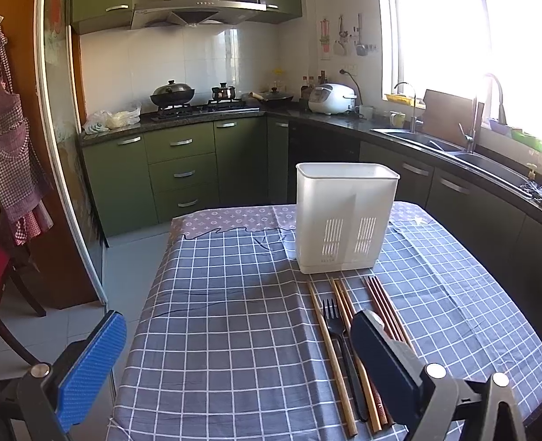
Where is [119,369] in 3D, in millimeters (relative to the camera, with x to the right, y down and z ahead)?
(-627, 630, 884)

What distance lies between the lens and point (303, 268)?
409 millimetres

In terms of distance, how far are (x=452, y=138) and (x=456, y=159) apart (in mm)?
464

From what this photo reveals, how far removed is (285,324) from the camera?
0.327 metres

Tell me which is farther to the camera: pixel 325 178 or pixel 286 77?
pixel 286 77

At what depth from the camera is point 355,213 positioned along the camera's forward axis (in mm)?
368

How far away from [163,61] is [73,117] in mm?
894

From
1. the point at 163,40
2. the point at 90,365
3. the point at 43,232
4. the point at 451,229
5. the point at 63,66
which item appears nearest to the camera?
the point at 90,365

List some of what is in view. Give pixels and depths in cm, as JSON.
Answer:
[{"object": "white slotted utensil holder", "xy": [346, 219], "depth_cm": 37.1}, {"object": "black fork", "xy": [341, 346], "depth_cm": 29.3}]

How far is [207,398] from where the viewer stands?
0.750 feet

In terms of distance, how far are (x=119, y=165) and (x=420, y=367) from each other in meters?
1.797

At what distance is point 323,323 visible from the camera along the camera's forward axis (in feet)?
1.057

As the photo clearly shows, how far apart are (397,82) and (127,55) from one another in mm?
1994

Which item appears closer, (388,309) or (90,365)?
(90,365)

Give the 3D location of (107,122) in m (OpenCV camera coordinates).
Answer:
(-1.088, -0.696, 1.514)

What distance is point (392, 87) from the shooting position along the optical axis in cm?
156.9

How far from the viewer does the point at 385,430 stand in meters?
0.192

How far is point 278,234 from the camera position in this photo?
51.8cm
